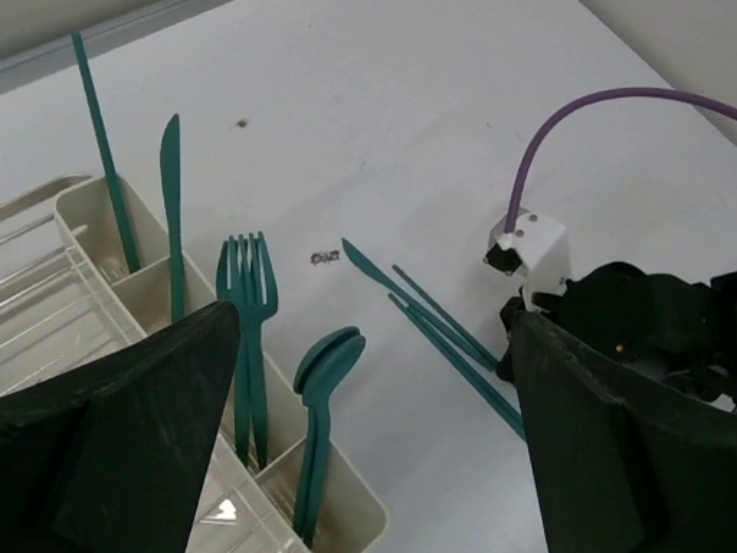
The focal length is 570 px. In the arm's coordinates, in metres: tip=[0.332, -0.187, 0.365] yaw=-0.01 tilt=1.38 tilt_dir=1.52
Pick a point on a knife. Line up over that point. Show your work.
Knife: at (172, 177)
Spot straight below the gripper: (308, 435)
Offset right in the image ≈ -0.086 m
Offset up in the image ≈ 0.121 m
Image right, in the arm's axes = (cos(yaw), sin(yaw)) = (cos(-0.01), sin(-0.01)) = (1.000, -0.010)
Image up, in the arm's axes = (-sin(yaw), cos(yaw)) = (0.010, 1.000)
Move = offset right × image right + offset up × image up = -0.086 × (1.000, -0.010) + 0.121 × (0.010, 1.000) = (-0.085, 0.122) m
Target = tip + move = (0.332, -0.187) + (-0.085, 0.122) = (0.247, -0.065) m
Distance to move = √((-0.085)² + 0.122²) = 0.149 m
Lined up before moving (within 0.02 m)? 0.149 ≥ 0.02, so no
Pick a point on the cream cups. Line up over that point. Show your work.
Cream cups: at (350, 537)
Spot straight below the gripper: (308, 435)
Offset right in the image ≈ 0.031 m
Offset up in the image ≈ -0.046 m
Image right, in the arm's axes = (cos(yaw), sin(yaw)) = (cos(-0.01), sin(-0.01)) = (1.000, -0.010)
Image up, in the arm's axes = (-sin(yaw), cos(yaw)) = (0.010, 1.000)
Move = offset right × image right + offset up × image up = 0.031 × (1.000, -0.010) + (-0.046) × (0.010, 1.000) = (0.031, -0.046) m
Target = tip + move = (0.332, -0.187) + (0.031, -0.046) = (0.363, -0.233) m
Distance to move = √(0.031² + (-0.046)²) = 0.055 m
Lined up before moving (within 0.02 m)? 0.055 ≥ 0.02, so no
